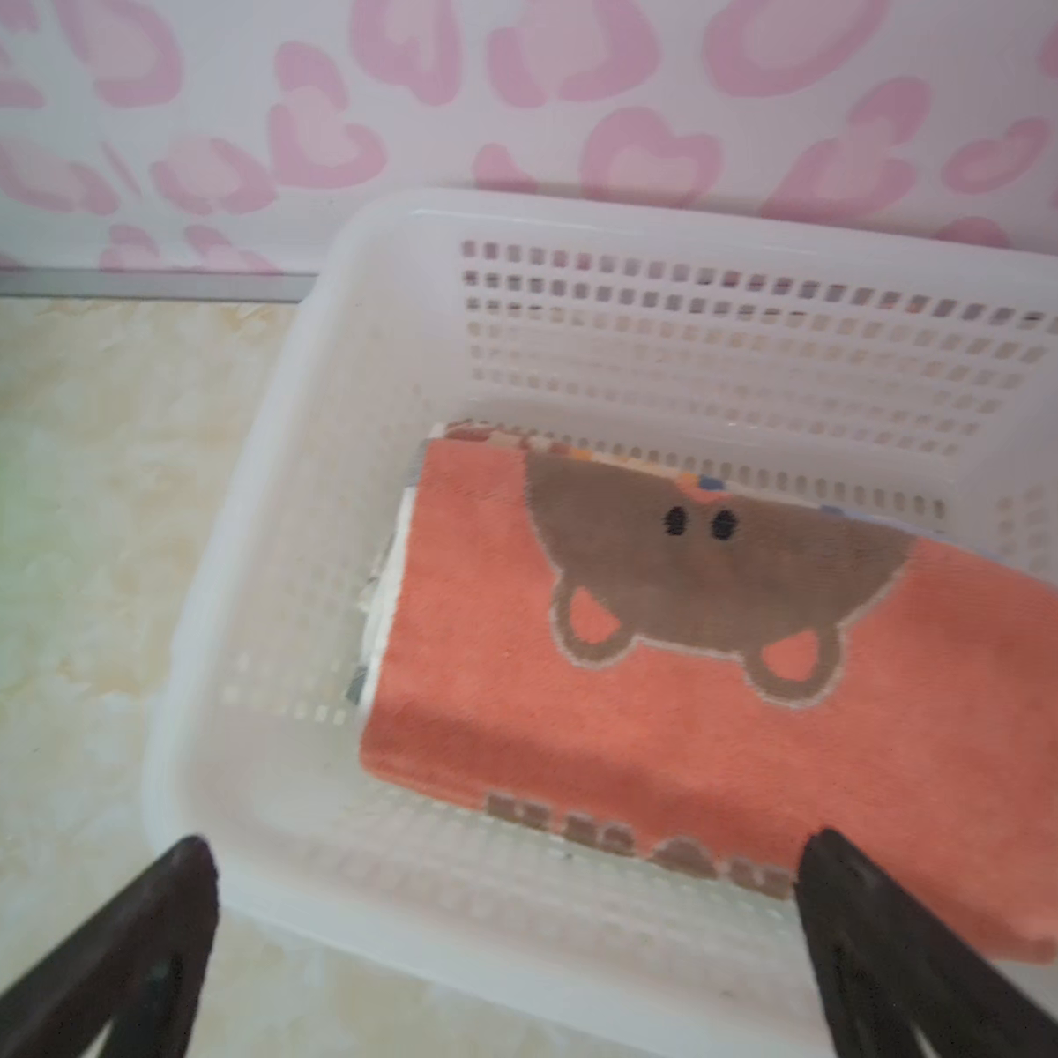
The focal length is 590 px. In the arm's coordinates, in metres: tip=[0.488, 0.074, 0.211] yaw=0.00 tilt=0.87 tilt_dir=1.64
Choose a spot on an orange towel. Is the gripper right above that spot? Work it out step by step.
Orange towel: at (713, 733)
Going straight down, the gripper lands at: (528, 827)
Offset right in the picture ≈ 0.073 m
Offset up in the picture ≈ 0.031 m
Picture right, in the arm's axes = (cos(yaw), sin(yaw)) = (cos(0.00), sin(0.00)) = (1.000, 0.000)
Picture up, in the arm's axes = (-sin(yaw), cos(yaw)) = (0.000, 1.000)
Move = offset right × picture right + offset up × picture up = 0.073 × (1.000, 0.000) + 0.031 × (0.000, 1.000) = (0.073, 0.031) m
Target = tip + move = (0.488, 0.074) + (0.073, 0.031) = (0.561, 0.105) m
Distance to move = √(0.073² + 0.031²) = 0.079 m
Lined up (within 0.02 m)? 0.079 ≥ 0.02, so no
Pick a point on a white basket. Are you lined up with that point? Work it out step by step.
White basket: at (669, 225)
Going straight down, the gripper lands at: (528, 827)
Offset right in the picture ≈ 0.064 m
Offset up in the picture ≈ 0.211 m
Picture right, in the arm's axes = (cos(yaw), sin(yaw)) = (cos(0.00), sin(0.00)) = (1.000, 0.000)
Picture up, in the arm's axes = (-sin(yaw), cos(yaw)) = (0.000, 1.000)
Move = offset right × picture right + offset up × picture up = 0.064 × (1.000, 0.000) + 0.211 × (0.000, 1.000) = (0.064, 0.211) m
Target = tip + move = (0.488, 0.074) + (0.064, 0.211) = (0.552, 0.285) m
Distance to move = √(0.064² + 0.211²) = 0.220 m
Lined up (within 0.02 m)? 0.220 ≥ 0.02, so no
